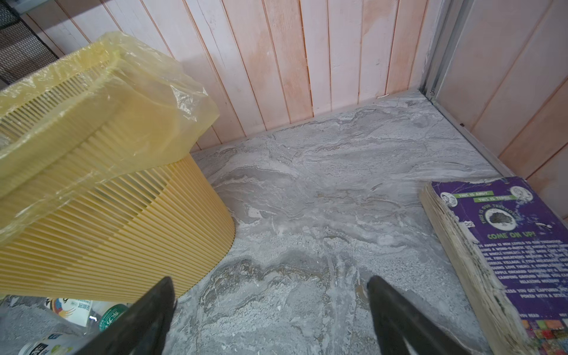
Operator: If only the book at (501, 234) can move, must it move right to line up with the gripper? Reply YES or NO.
Robot: NO
Operator: The bin at (115, 216) is the destination. Which way should the book at (501, 234) be pushed: left or right?
Robot: left
Operator: moving the gripper 7 inches forward: do the fingertips end up past the bin at (115, 216)? Reply YES or NO.
Robot: YES
